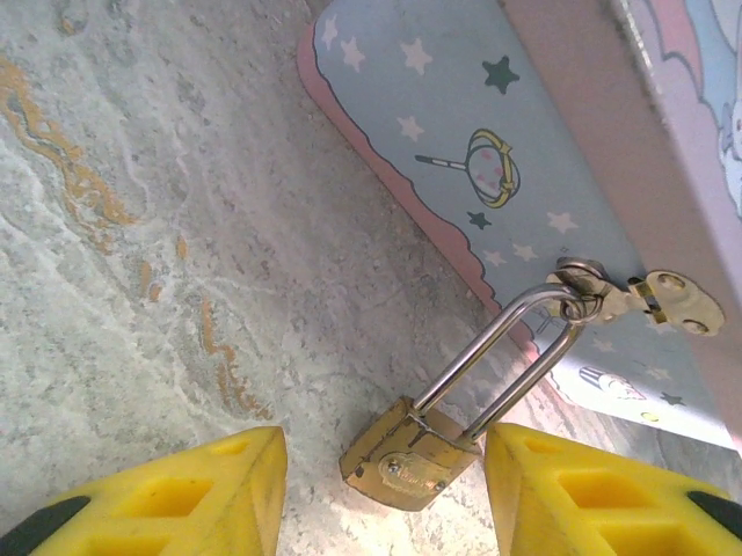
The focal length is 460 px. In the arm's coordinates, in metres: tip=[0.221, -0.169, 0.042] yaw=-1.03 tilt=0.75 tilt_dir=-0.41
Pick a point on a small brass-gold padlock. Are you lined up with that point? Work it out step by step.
Small brass-gold padlock: pixel (406, 458)
Spot straight below the gripper: (311, 411)
Offset right in the picture ~ 0.017 m
Offset up in the picture ~ -0.010 m
Picture right, in the arm's axes = (cos(yaw), sin(yaw)) = (cos(-1.03), sin(-1.03)) = (0.515, -0.857)
Picture up, in the arm's axes = (-sin(yaw), cos(yaw)) = (0.857, 0.515)
Move = offset right * picture right + offset up * picture up = 0.017 * (0.515, -0.857) + (-0.010) * (0.857, 0.515) = (0.000, -0.020) m
Target = tip + move = (0.221, -0.169) + (0.000, -0.020) = (0.221, -0.189) m
Length of the move = sqrt(0.000**2 + (-0.020)**2) = 0.02000 m
Lined up (within 0.02 m)? 0.02000 >= 0.02, so no
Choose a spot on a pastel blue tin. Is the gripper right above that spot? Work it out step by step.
Pastel blue tin: pixel (464, 127)
Spot straight below the gripper: (311, 411)
Offset right in the picture ~ 0.014 m
Offset up in the picture ~ 0.065 m
Picture right, in the arm's axes = (cos(yaw), sin(yaw)) = (cos(-1.03), sin(-1.03)) = (0.515, -0.857)
Picture up, in the arm's axes = (-sin(yaw), cos(yaw)) = (0.857, 0.515)
Move = offset right * picture right + offset up * picture up = 0.014 * (0.515, -0.857) + 0.065 * (0.857, 0.515) = (0.063, 0.021) m
Target = tip + move = (0.221, -0.169) + (0.063, 0.021) = (0.284, -0.148) m
Length of the move = sqrt(0.063**2 + 0.021**2) = 0.066 m
Lined up (within 0.02 m)? 0.066 >= 0.02, so no
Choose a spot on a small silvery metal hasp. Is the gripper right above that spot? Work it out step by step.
Small silvery metal hasp: pixel (649, 295)
Spot straight below the gripper: (311, 411)
Offset right in the picture ~ 0.051 m
Offset up in the picture ~ 0.030 m
Picture right, in the arm's axes = (cos(yaw), sin(yaw)) = (cos(-1.03), sin(-1.03)) = (0.515, -0.857)
Picture up, in the arm's axes = (-sin(yaw), cos(yaw)) = (0.857, 0.515)
Move = offset right * picture right + offset up * picture up = 0.051 * (0.515, -0.857) + 0.030 * (0.857, 0.515) = (0.052, -0.028) m
Target = tip + move = (0.221, -0.169) + (0.052, -0.028) = (0.273, -0.197) m
Length of the move = sqrt(0.052**2 + (-0.028)**2) = 0.059 m
Lined up (within 0.02 m)? 0.059 >= 0.02, so no
